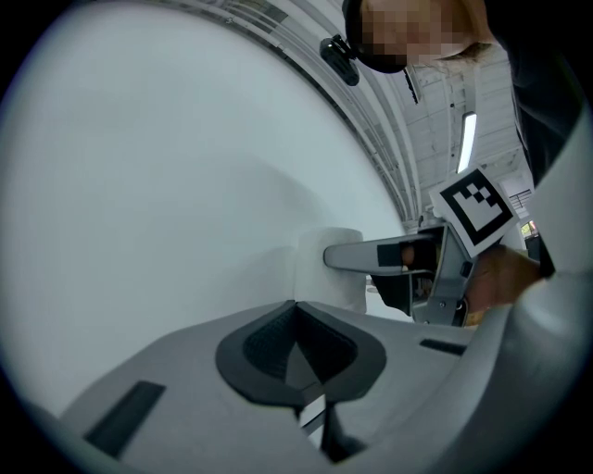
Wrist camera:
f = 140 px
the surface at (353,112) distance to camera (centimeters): 103.5
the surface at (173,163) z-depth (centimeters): 12.7
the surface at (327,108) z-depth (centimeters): 80.8
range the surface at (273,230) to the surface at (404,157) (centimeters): 215.9
